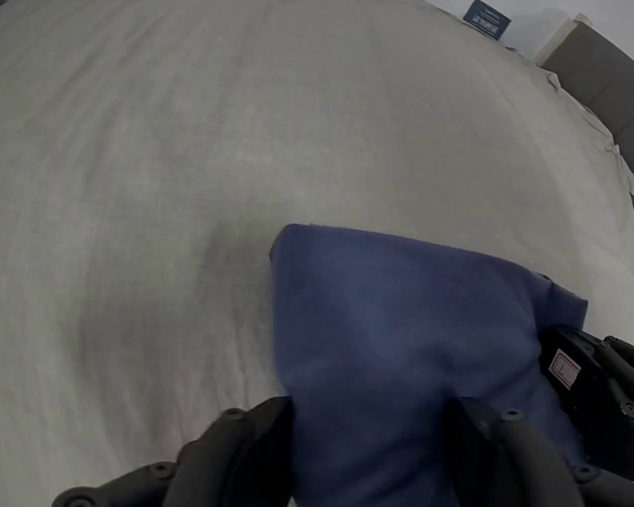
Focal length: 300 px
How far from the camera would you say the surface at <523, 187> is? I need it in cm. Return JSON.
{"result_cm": 24.4}
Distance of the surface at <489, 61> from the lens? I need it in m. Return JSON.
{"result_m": 0.461}
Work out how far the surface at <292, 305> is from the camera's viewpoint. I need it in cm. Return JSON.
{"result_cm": 12.2}
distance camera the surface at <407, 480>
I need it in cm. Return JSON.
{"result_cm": 9.0}
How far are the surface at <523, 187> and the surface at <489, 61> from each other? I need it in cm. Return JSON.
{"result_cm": 42.9}
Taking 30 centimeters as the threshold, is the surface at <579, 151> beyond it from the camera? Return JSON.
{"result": true}
